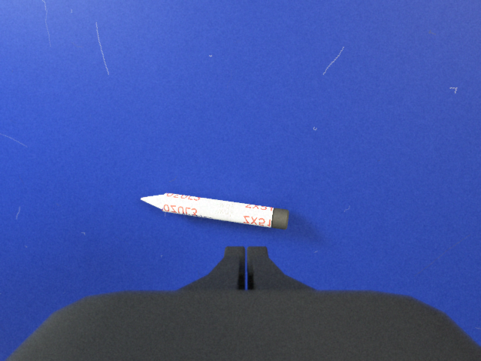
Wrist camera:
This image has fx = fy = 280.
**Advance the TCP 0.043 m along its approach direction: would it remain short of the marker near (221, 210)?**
yes

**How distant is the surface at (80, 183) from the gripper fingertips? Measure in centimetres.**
16.3 cm

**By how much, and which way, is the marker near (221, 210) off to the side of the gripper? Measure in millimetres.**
left by 16 mm

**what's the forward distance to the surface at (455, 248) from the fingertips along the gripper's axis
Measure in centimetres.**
6.6 cm

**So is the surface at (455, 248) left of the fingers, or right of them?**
right

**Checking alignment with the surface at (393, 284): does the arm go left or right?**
right

